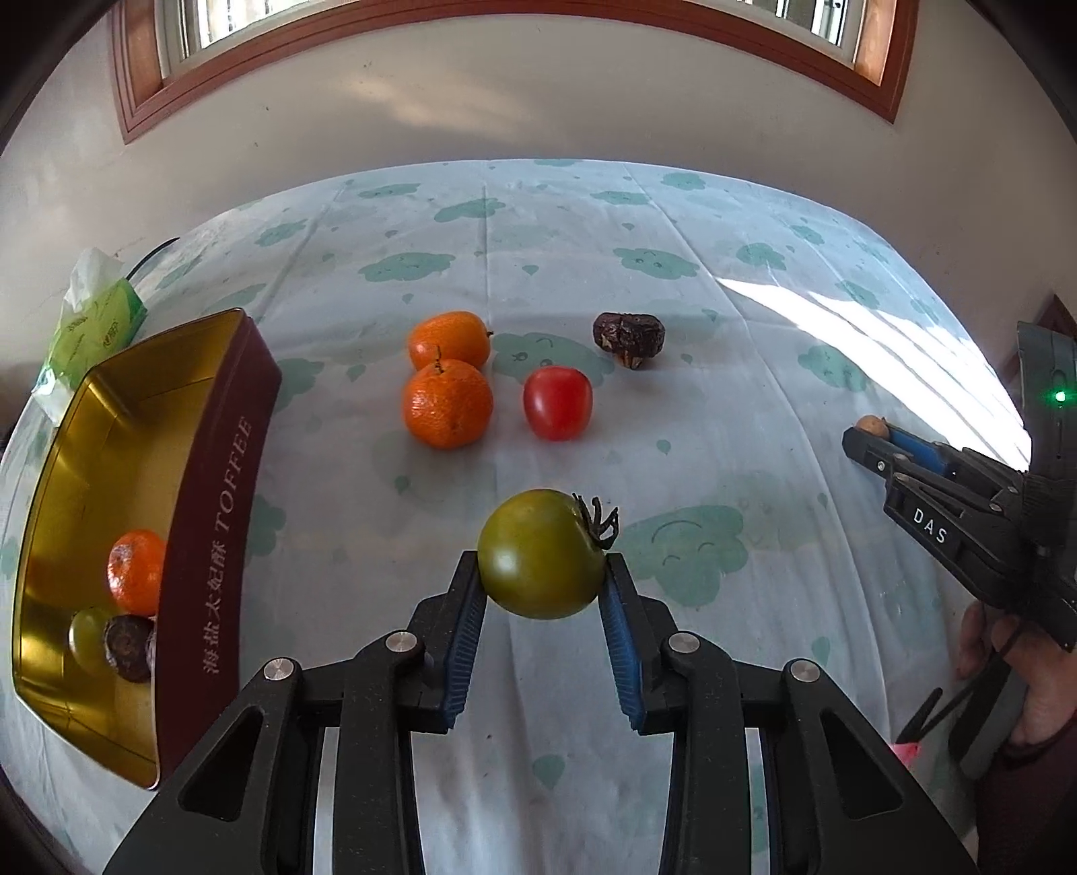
Suppose someone stood far beyond both objects, looking straight back toward the camera. Which would be nearer to them, the green tomato @ (540, 554) or the red tomato @ (557, 402)? the red tomato
In a depth map coloured red for near and blue for far, would the red tomato @ (557, 402) be bluer than the green tomato @ (540, 554)? yes
After turning this image 90 degrees to the left, is the gold tin @ (223, 484) in the bottom or top half? bottom
Cropping in from just one edge, from which edge, bottom or top, would the green tomato @ (540, 554) survive longer than the red tomato @ (557, 402)? top
